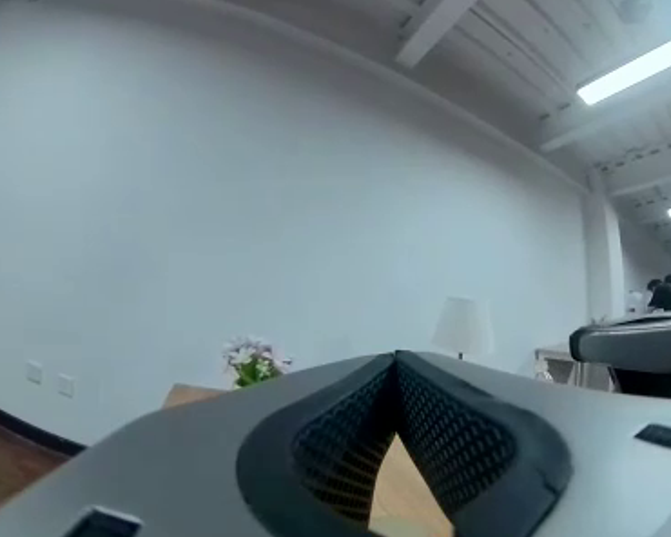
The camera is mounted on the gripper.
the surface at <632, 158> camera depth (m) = 1.738
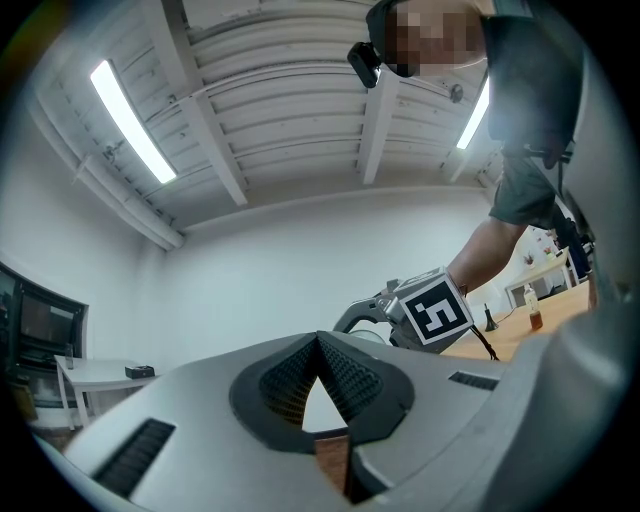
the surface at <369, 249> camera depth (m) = 1.512
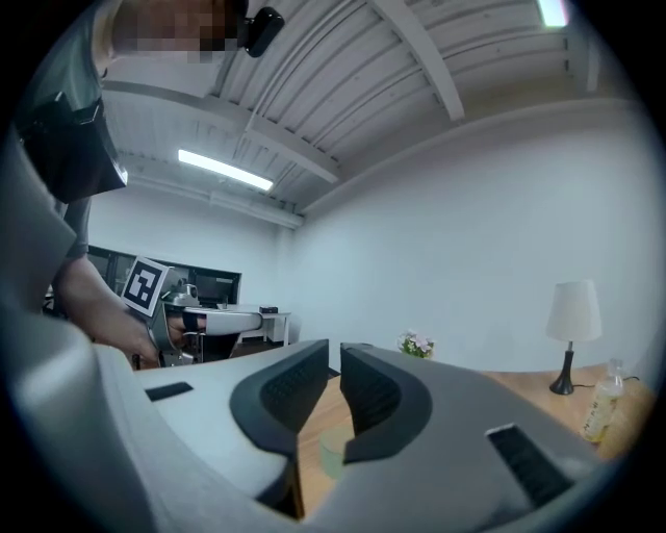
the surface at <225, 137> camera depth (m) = 1.407
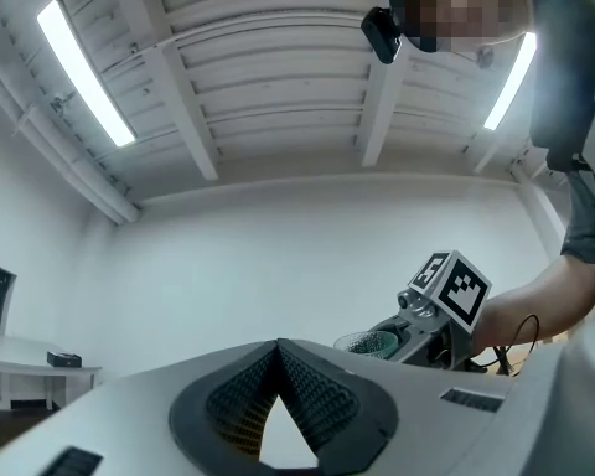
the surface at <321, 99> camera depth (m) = 1.339
